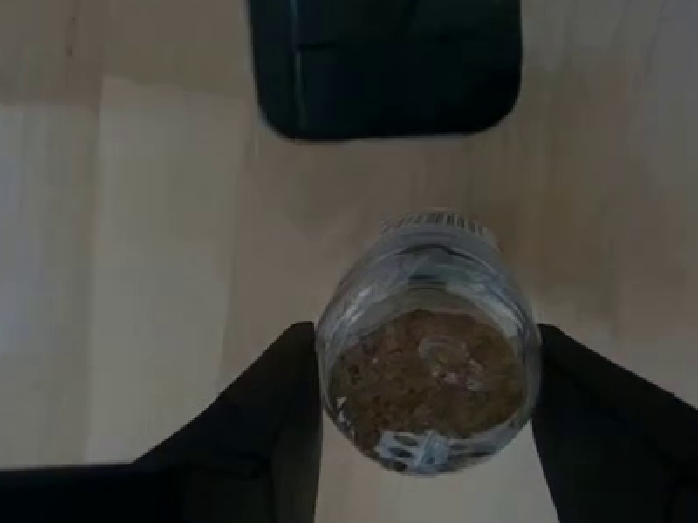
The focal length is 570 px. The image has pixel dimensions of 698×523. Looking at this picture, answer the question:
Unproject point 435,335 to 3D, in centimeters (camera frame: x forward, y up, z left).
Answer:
(8.6, -1.1, -1.3)

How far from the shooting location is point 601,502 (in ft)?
0.239

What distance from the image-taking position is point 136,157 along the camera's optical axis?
16.1cm

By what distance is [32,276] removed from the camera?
0.582 feet

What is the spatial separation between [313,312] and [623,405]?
102 millimetres

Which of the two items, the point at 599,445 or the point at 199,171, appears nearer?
the point at 599,445

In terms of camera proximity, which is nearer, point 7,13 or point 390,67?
point 390,67

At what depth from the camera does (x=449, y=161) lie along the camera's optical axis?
0.471 ft

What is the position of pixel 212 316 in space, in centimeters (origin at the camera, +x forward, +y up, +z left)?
(16.9, -1.6, 4.0)

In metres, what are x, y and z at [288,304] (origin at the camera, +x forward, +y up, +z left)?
(0.163, -0.012, 0.017)

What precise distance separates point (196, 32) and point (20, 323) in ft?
0.352

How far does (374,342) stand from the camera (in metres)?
0.087

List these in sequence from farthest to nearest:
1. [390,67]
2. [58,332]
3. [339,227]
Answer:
[58,332] → [339,227] → [390,67]

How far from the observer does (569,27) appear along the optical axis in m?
0.130

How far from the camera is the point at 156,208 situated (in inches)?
6.44

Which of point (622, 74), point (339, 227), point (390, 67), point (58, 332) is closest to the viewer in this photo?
point (390, 67)

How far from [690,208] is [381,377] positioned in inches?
3.84

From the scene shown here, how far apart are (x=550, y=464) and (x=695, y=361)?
8.1 cm

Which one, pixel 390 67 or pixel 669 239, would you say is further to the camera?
pixel 669 239

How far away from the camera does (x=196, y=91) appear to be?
0.153m

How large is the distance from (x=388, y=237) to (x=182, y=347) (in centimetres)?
9.2

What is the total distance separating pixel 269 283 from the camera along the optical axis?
162mm

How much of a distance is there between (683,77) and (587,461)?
0.099m
